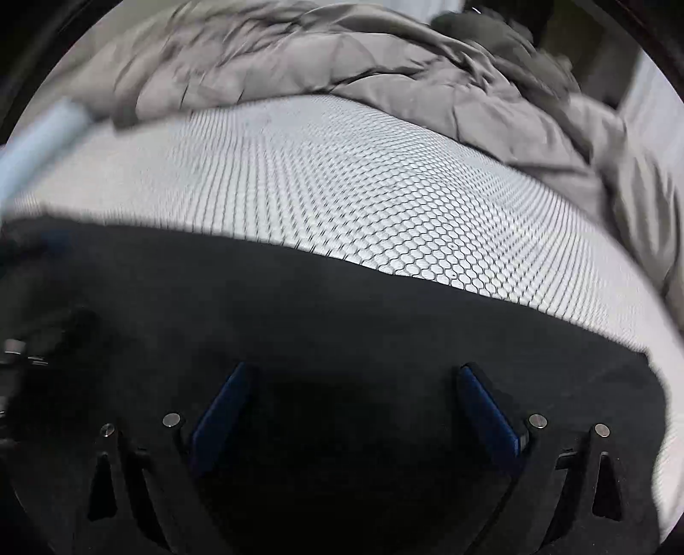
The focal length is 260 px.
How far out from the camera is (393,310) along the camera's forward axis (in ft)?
0.480

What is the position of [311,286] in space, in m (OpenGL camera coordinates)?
(-0.022, 0.003, -0.146)

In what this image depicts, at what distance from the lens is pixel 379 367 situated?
12.9cm

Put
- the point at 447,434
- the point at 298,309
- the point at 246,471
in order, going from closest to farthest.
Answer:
the point at 246,471
the point at 447,434
the point at 298,309

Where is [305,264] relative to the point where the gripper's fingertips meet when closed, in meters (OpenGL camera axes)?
(-0.028, 0.053, -0.021)

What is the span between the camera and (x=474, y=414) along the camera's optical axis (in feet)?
0.328

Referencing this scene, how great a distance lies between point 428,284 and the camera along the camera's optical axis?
0.516 ft

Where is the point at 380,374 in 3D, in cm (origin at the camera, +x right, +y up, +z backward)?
(1.4, -4.1, -12.6)

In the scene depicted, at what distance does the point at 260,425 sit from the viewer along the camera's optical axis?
10.2 cm

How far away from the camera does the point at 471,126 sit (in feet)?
0.991

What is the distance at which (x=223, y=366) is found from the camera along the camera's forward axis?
116 mm

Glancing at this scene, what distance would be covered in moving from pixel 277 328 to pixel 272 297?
19 millimetres

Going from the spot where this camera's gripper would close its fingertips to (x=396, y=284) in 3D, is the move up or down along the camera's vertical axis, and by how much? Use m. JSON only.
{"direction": "up", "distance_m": 0.041}

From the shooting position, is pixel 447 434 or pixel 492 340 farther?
pixel 492 340

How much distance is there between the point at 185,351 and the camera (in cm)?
11.6

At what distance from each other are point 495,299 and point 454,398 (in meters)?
0.078

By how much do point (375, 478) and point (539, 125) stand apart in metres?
0.464

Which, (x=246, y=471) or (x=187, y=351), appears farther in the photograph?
(x=187, y=351)

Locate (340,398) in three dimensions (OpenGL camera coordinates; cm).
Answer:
(-0.5, -5.0, -11.7)

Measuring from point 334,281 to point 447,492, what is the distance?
0.413 ft

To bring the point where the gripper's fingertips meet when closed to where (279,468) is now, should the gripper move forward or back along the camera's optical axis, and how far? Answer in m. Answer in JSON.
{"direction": "back", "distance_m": 0.038}

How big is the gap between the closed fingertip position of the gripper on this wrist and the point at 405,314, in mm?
41

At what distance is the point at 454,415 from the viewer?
0.378 ft

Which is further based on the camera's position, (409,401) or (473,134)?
(473,134)

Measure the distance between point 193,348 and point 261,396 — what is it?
4.5 cm

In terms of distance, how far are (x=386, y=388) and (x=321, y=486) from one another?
0.187 ft

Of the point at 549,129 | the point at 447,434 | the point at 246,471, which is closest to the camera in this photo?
the point at 246,471
